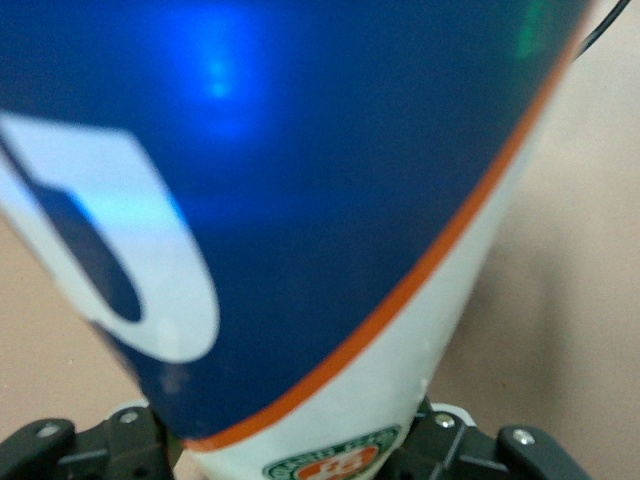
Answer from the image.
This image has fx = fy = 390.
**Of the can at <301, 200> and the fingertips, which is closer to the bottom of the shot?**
the fingertips

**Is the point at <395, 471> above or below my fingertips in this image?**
below

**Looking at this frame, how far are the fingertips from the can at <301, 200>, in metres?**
0.121

